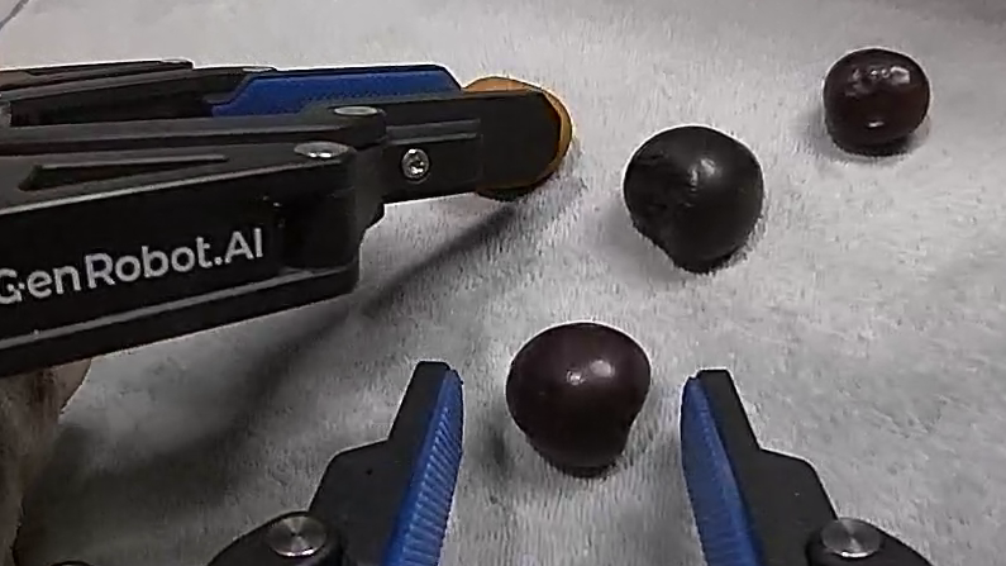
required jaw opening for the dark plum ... 23 millimeters
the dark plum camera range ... 123 millimeters
